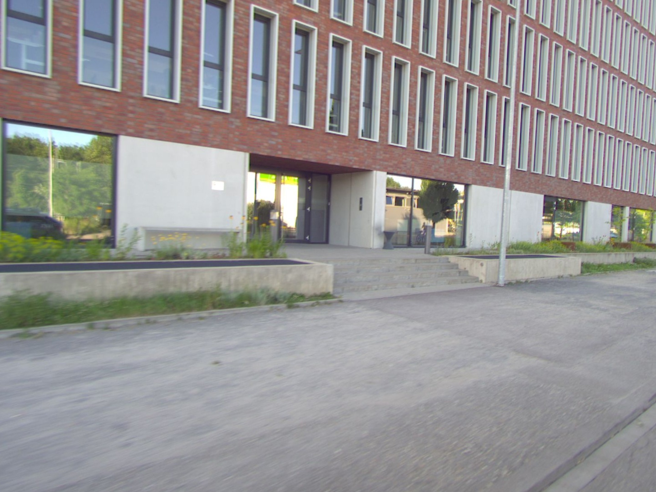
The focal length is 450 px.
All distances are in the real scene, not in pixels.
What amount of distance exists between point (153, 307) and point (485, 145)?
1688 centimetres

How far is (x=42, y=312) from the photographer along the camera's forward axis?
5592 mm

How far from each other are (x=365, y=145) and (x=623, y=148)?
2087 centimetres

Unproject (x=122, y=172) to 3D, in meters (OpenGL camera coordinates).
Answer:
(-4.80, 1.66, -10.64)

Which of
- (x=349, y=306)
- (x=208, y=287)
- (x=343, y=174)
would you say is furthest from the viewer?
(x=343, y=174)

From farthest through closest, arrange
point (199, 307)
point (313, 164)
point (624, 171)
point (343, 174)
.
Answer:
1. point (624, 171)
2. point (343, 174)
3. point (313, 164)
4. point (199, 307)

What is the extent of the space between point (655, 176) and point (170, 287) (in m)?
34.4

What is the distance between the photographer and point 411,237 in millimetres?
20135

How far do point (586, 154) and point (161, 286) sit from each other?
24.5 meters

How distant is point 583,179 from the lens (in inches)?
952

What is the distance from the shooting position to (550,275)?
45.4 ft

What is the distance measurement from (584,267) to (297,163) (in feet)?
34.7

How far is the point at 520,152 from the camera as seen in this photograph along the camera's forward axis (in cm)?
2041

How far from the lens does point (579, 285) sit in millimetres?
12007

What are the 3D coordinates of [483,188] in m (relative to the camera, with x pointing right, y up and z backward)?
(6.57, 2.34, -18.90)

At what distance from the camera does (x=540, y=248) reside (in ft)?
55.7

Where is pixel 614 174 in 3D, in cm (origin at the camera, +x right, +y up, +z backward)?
(1695, 405, -2632)

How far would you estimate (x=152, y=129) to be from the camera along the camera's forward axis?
1094 cm

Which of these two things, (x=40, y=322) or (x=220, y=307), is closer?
(x=40, y=322)

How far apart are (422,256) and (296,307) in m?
5.66

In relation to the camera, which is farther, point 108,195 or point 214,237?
point 214,237

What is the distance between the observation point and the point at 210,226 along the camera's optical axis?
11637mm

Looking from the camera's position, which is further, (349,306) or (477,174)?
(477,174)
